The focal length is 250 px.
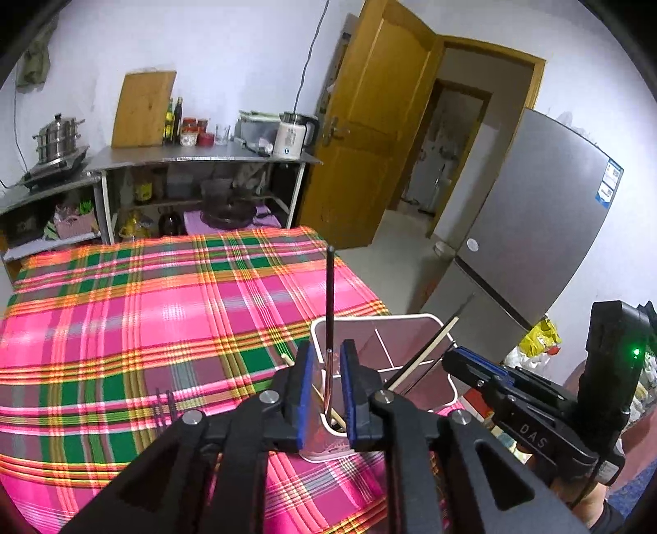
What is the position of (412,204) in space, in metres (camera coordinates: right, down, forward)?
(1.296, -1.155, 3.468)

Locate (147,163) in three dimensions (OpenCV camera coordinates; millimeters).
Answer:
(-731, -491, 771)

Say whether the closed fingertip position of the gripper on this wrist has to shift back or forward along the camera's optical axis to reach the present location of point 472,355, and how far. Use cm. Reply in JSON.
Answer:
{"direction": "forward", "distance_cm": 3.6}

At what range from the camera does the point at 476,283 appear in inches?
37.20

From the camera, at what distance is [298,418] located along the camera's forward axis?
0.237 feet

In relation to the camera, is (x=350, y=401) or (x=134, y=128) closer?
(x=350, y=401)

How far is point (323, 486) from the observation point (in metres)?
0.21

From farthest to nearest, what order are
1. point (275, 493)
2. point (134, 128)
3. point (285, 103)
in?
point (285, 103) → point (134, 128) → point (275, 493)

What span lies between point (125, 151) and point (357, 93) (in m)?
1.29

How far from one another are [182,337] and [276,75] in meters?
1.58

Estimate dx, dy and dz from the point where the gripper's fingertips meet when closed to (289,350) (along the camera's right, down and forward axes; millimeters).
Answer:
(-49, 60, 212)

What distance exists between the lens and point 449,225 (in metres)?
2.65

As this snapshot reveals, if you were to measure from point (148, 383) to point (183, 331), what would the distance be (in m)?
0.09

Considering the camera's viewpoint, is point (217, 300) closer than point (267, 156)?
Yes

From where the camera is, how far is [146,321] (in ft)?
0.95

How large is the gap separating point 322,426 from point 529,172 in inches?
41.55

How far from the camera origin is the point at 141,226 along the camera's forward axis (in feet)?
3.84

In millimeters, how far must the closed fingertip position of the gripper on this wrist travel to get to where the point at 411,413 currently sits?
68

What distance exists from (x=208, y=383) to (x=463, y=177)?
296.6 cm

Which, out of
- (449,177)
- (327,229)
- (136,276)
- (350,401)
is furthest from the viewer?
(449,177)

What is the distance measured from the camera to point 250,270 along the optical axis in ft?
1.49

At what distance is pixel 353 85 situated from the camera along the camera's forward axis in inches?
43.32

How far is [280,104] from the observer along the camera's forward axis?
129.5cm

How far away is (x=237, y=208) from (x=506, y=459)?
1390 mm

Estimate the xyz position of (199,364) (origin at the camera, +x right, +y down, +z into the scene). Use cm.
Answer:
(-15.6, 10.3, 27.8)

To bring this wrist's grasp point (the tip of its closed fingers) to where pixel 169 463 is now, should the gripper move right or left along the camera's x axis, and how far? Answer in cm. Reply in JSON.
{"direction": "left", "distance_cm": 4.2}

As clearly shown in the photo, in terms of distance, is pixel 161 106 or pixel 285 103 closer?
pixel 161 106
